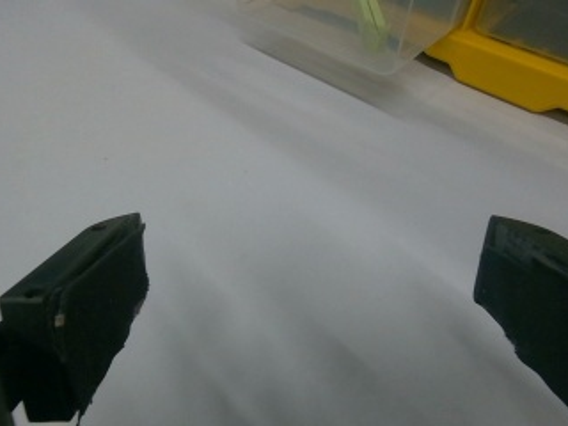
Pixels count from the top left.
What is the depth value of the drawer located at (357,29)? [meters] Roughly is fine. 0.20
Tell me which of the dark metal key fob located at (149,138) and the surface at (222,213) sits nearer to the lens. no dark metal key fob in this image
